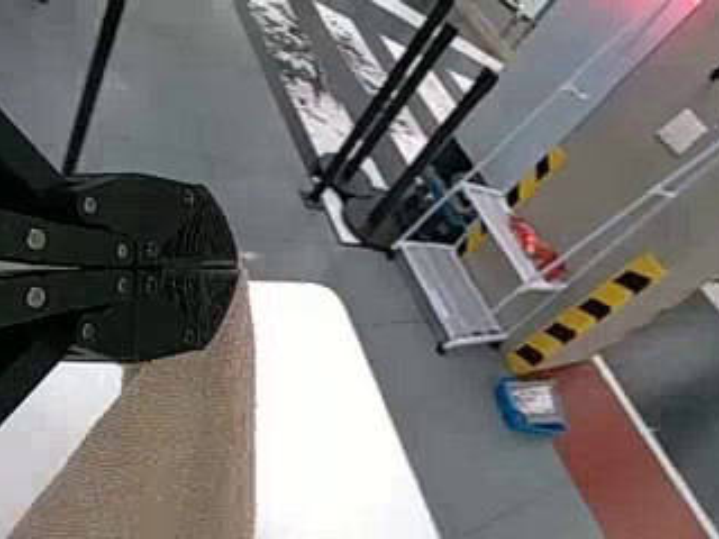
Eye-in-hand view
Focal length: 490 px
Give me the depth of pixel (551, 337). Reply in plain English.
From where the picture was taken, pixel (551, 337) is about 2.11 m away.
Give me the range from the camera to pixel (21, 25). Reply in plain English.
Judging by eye, pixel (21, 25) is 1.91 m from the camera.
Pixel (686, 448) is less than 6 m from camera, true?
Yep
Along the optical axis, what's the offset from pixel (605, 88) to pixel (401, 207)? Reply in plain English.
Relative to pixel (605, 88), pixel (401, 207) is further back by 0.66 m.
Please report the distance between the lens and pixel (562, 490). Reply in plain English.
The distance from the camera to pixel (562, 490) is 1.92 m.
